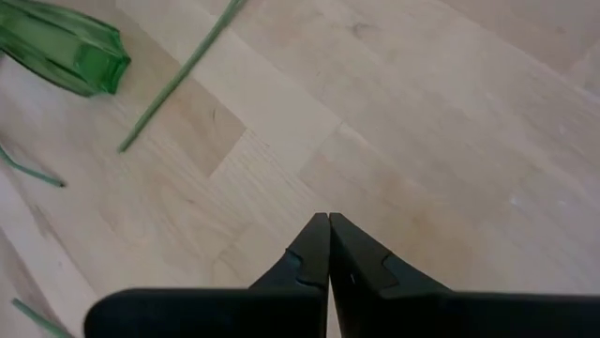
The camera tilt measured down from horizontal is 72°.
